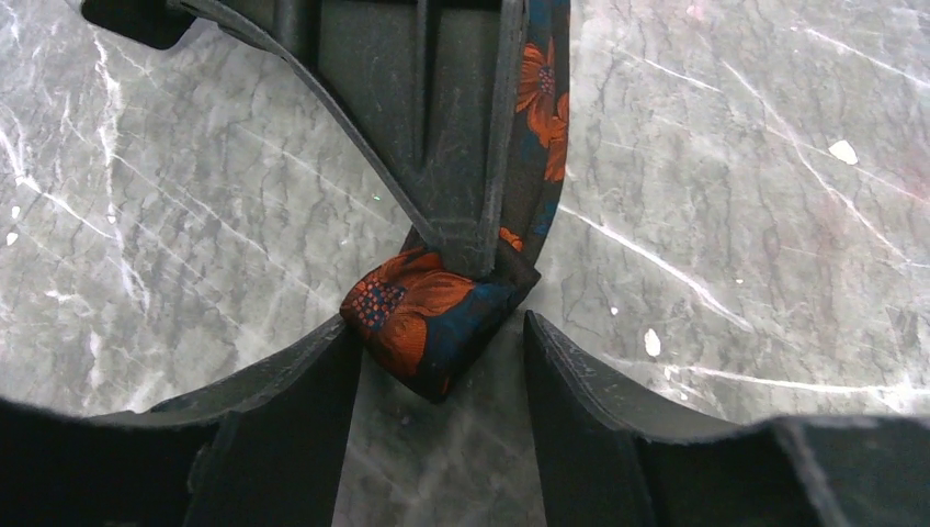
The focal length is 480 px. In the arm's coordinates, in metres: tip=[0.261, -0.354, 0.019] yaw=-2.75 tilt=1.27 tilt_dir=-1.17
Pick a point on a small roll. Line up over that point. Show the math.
Small roll: at (431, 318)
Where the gripper would land: (444, 322)
Error right in the picture ≈ -0.001 m
Error up in the picture ≈ -0.005 m
Picture right, in the arm's axes = (cos(yaw), sin(yaw)) = (cos(-2.75), sin(-2.75)) = (-0.924, -0.382)
Picture up, in the arm's axes = (-sin(yaw), cos(yaw)) = (0.382, -0.924)
Move = error right × picture right + error up × picture up = -0.001 × (-0.924, -0.382) + (-0.005) × (0.382, -0.924) = (-0.001, 0.005) m
Goal = tip + move = (0.261, -0.354) + (-0.001, 0.005) = (0.260, -0.349) m
Distance to move = √((-0.001)² + 0.005²) = 0.005 m
Already lined up (within 0.02 m)? 0.005 < 0.02, so yes
